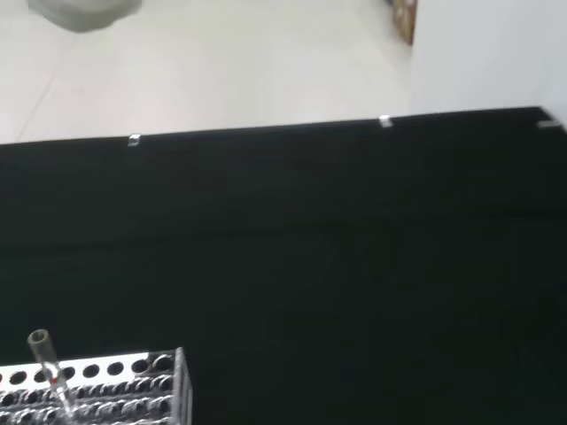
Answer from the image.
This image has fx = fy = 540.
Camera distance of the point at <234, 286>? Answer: 28.5 in
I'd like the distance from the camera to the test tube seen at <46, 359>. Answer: 19.0 in
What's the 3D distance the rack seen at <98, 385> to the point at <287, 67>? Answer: 88.5 in
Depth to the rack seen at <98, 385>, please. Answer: 20.9 in
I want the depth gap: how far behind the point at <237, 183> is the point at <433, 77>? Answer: 28.7 in
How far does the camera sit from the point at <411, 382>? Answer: 23.7 in
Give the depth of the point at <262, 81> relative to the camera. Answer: 98.3 in
